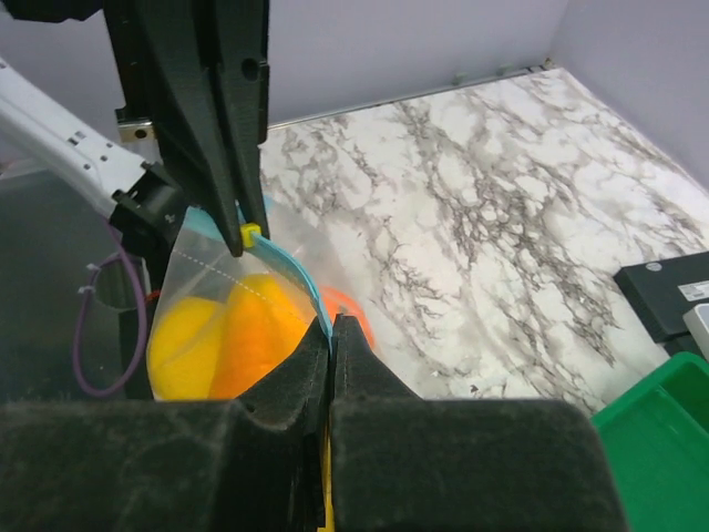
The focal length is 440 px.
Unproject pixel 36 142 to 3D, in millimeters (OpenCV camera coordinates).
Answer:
(-310, -122, 413)

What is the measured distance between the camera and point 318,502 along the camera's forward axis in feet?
0.231

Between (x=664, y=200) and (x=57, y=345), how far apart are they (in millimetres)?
863

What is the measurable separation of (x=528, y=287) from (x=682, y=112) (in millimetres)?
419

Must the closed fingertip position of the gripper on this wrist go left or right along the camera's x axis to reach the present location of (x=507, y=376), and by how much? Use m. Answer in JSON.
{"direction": "right", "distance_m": 0.178}

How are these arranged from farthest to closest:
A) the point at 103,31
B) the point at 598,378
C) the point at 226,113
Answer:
the point at 103,31, the point at 598,378, the point at 226,113

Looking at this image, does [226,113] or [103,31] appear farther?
[103,31]

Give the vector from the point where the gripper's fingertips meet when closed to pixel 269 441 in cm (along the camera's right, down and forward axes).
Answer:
(-0.3, -0.2, -10.6)

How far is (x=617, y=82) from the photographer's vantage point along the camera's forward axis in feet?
2.540

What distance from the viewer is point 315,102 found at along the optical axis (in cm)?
78.9

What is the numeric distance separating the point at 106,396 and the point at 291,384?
480mm

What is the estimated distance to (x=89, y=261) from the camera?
0.571 m

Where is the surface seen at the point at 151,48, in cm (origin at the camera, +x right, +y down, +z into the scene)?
(-8.2, -8.7, 17.0)

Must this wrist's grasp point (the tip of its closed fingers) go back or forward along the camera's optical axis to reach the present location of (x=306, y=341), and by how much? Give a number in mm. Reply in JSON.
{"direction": "back", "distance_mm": 35}

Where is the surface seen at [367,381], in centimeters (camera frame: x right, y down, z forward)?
(0.2, 2.3, 8.8)

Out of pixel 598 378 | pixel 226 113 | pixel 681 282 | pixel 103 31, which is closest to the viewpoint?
pixel 226 113

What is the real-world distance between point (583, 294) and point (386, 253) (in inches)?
10.34

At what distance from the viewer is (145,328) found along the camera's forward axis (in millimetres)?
442

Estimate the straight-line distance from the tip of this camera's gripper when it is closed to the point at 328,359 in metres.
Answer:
0.044

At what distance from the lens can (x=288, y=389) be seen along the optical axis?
8.4 cm

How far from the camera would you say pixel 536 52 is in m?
0.890

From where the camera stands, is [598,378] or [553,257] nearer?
[598,378]

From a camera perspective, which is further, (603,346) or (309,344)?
(603,346)

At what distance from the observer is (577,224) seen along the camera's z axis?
2.062 feet

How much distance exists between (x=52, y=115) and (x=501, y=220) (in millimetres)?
554

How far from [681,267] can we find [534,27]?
0.551m

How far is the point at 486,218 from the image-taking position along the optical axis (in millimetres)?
631
